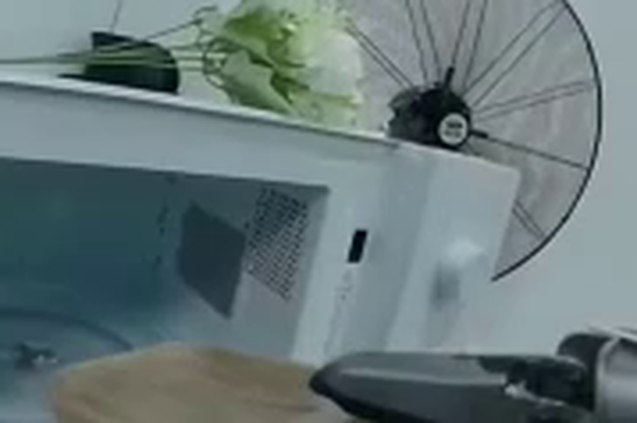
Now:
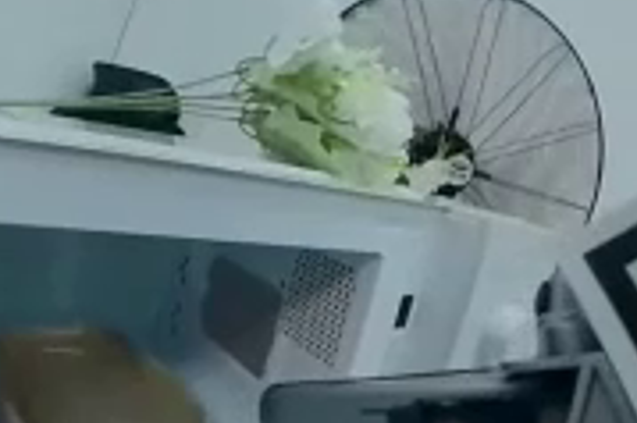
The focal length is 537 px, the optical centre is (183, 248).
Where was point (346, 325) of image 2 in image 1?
[300, 258]
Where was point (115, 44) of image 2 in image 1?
[113, 13]
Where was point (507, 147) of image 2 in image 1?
[503, 105]
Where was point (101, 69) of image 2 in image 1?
[99, 38]
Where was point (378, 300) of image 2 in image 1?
[330, 233]
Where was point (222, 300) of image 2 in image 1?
[195, 248]
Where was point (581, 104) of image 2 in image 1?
[579, 62]
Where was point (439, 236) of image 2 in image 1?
[389, 171]
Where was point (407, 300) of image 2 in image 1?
[360, 234]
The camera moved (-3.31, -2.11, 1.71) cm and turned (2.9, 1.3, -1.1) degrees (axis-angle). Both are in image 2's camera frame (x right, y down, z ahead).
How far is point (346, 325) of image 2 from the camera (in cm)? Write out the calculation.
In image 1: (300, 258)
Lens distortion: small
Without the rotation = (300, 258) rotated by (-2.9, -1.3, 1.1) degrees = (287, 287)
Shift in x = 287 - 346 = -59 px
Pixels from centre = 287 - 183 = 104 px
Depth = (focal length * move right - pixels from centre * move ahead) / shift = (537 * (-3.31) - 104 * 1.71) / (-59) = (-1777.47 - 177.84) / (-59) = -1955.31 / (-59) = 33.1 cm
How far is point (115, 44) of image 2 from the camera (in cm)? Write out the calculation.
In image 1: (113, 13)
Lens distortion: too large to triangulate
Depth ~ 164.8 cm
